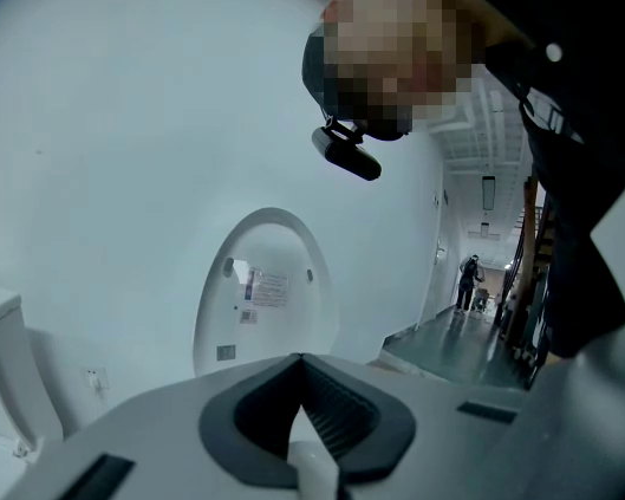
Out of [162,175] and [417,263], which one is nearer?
[162,175]

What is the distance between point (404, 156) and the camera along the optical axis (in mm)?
1119

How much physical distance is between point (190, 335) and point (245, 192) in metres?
0.406

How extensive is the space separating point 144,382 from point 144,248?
1.158ft

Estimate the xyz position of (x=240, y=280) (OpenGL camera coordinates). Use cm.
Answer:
(-17.5, -7.4, -40.6)

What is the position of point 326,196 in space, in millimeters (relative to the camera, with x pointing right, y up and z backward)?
(54, 197, -652)

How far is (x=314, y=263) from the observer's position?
0.543 meters

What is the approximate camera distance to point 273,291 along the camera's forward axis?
463mm

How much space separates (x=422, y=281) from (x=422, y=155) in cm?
115.7

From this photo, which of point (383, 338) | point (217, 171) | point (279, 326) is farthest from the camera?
point (383, 338)

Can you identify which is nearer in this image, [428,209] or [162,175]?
[162,175]

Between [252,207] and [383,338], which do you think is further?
[383,338]

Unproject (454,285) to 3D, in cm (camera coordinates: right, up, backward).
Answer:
(291.3, -66.5, -313.7)

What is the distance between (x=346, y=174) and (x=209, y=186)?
21.12 inches

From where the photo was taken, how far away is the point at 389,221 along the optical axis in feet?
3.281

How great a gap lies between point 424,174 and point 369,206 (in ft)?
3.410

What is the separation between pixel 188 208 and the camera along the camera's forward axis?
361mm

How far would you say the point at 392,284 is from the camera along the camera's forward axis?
1122mm

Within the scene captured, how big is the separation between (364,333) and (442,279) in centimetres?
200.9

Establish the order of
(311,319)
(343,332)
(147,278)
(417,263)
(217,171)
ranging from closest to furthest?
(147,278)
(217,171)
(311,319)
(343,332)
(417,263)

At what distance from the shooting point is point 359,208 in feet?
2.611

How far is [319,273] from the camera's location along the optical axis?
543mm

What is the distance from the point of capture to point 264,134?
47.0 cm
